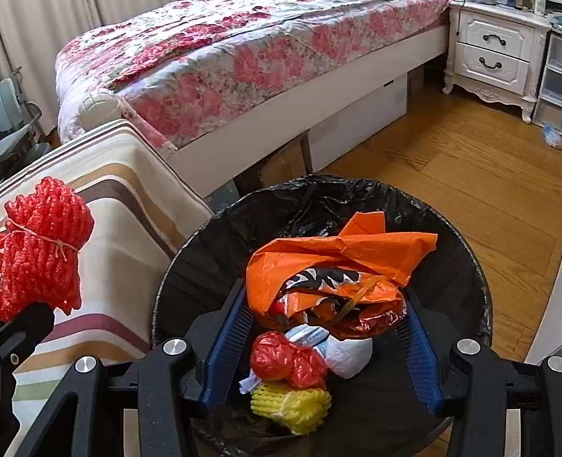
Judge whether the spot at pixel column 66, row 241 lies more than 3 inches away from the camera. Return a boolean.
true

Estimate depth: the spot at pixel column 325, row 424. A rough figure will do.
10 inches

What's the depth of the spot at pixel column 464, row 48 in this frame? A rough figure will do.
47 inches

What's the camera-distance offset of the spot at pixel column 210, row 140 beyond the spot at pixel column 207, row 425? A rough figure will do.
23 inches

